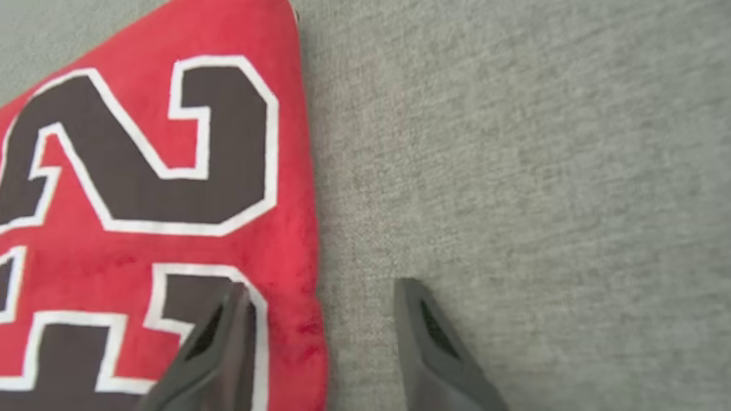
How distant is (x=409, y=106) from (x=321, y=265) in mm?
41

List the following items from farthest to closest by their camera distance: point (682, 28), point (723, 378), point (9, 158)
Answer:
point (9, 158)
point (682, 28)
point (723, 378)

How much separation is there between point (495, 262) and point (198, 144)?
6.7 centimetres

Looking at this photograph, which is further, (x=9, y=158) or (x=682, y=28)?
(x=9, y=158)

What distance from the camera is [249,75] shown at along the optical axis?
11.3 cm

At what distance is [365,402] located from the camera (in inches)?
3.72

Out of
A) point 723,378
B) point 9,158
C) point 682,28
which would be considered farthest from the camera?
point 9,158

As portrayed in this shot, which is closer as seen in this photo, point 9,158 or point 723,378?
point 723,378

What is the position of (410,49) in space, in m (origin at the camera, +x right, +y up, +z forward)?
(0.010, 0.036, 0.119)

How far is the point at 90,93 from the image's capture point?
0.12 meters

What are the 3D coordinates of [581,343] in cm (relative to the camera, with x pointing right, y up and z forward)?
(3.6, -2.3, 8.3)

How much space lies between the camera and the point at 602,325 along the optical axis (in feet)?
0.27

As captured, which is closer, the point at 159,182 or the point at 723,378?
the point at 723,378

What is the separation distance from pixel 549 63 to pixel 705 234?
42 mm

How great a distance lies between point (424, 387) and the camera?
0.259 feet

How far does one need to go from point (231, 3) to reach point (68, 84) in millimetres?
48

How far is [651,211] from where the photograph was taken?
0.09 metres

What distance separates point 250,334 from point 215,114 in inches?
1.98

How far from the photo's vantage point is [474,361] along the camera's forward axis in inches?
3.23

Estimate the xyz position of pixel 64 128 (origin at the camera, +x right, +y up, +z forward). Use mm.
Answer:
(-74, 19, 113)

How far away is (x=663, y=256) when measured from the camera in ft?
0.27

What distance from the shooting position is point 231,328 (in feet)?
0.28
